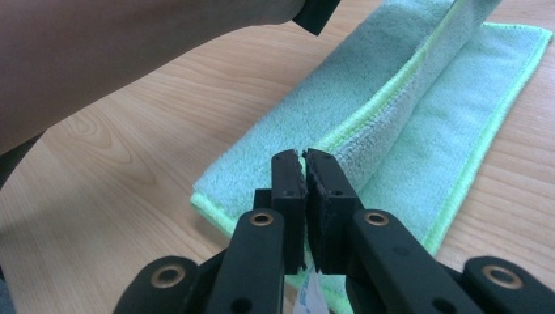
camera to pixel <412, 131> longer than camera to pixel <529, 185>?
(A) No
(B) Yes

B

Can you tell me which is farther away, pixel <334, 38> or the cloth near <407, 110>?
(A) pixel <334, 38>
(B) the cloth near <407, 110>

A

Camera-wise, pixel <166, 236> or pixel <54, 68>, which is closer?
(A) pixel <166, 236>
(B) pixel <54, 68>

B

What is the depth value of pixel <305, 97>?
(A) 8.7 cm
(B) 18.2 cm

B

depth of pixel <72, 77>
(A) 6.6 cm
(B) 11.8 cm
(C) 21.1 cm

B

Between the cloth near <407, 110> and pixel <412, 131>, what's the distance?
(A) 3.9 cm
(B) 1.8 cm

B

